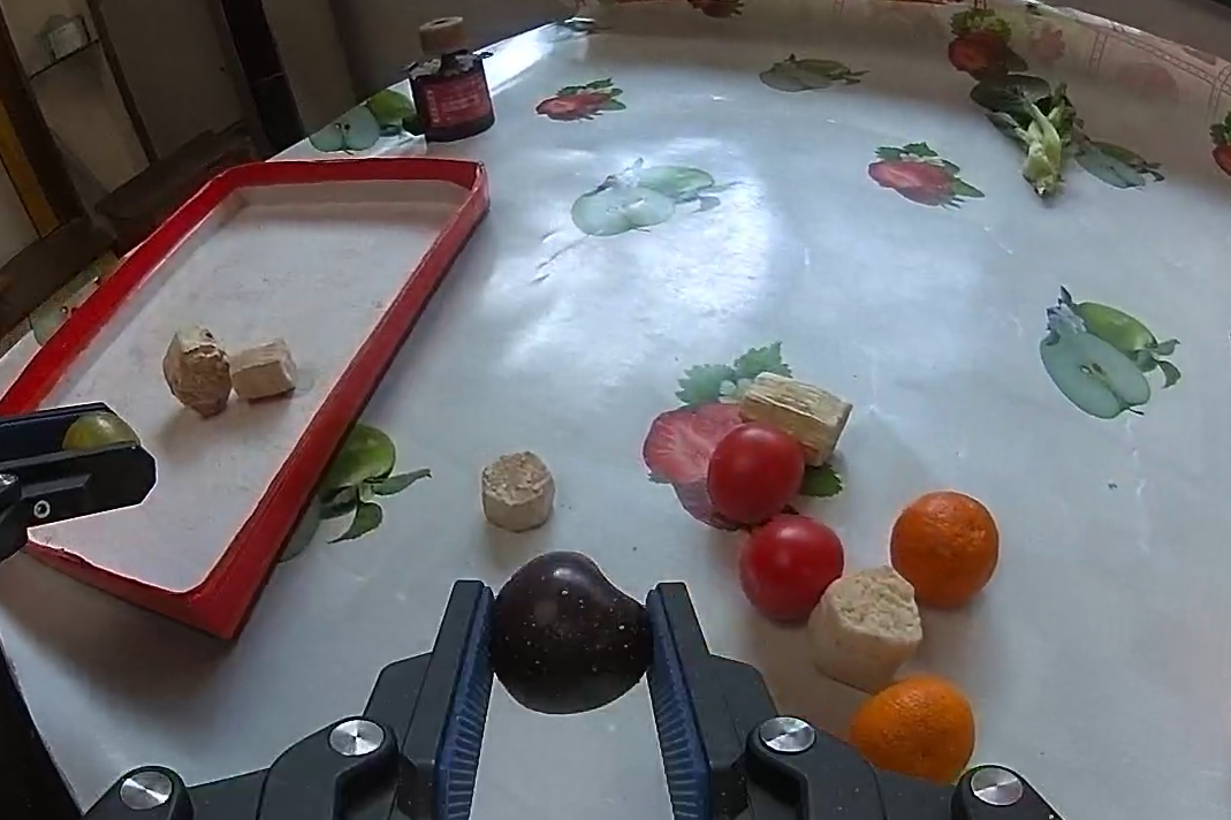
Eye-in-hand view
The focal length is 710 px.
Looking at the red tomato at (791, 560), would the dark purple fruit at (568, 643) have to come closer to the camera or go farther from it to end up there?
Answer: Farther.
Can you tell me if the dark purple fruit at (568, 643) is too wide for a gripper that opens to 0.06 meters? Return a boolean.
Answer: False
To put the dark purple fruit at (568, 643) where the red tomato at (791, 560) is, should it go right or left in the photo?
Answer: Right.
